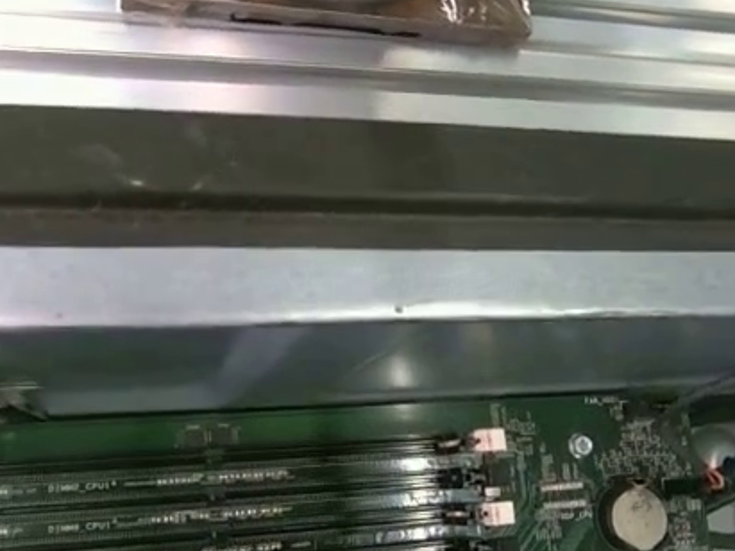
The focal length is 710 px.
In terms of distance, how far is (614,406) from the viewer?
0.785 feet

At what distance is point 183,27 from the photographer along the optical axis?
259mm

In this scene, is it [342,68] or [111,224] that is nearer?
[111,224]

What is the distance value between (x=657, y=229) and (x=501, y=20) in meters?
0.236

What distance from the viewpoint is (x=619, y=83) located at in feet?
1.017

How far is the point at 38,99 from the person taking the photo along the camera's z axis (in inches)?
9.33

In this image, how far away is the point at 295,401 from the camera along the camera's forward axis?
0.193 metres

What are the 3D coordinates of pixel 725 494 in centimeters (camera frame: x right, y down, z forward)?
(12.4, 7.7, 25.2)

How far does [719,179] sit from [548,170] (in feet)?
0.064

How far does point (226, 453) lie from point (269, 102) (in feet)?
0.433

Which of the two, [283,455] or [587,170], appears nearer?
[587,170]

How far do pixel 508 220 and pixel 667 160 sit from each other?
0.061 ft

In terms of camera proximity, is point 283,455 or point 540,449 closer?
point 283,455

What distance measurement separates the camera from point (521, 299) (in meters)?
0.067

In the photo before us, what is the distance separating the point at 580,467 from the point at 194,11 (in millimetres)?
206

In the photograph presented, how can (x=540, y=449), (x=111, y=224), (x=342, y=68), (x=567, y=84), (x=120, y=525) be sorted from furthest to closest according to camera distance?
(x=567, y=84), (x=342, y=68), (x=540, y=449), (x=120, y=525), (x=111, y=224)

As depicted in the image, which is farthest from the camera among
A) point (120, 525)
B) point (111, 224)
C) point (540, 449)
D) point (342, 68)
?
point (342, 68)

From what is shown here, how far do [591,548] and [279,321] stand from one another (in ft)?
0.650

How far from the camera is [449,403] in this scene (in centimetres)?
21.9

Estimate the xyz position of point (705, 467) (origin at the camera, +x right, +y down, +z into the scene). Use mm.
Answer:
(105, 60, 225)

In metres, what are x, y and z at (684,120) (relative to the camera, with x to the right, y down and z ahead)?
(0.131, -0.064, 0.314)

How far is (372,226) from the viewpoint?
64 mm

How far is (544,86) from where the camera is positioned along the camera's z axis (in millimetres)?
301
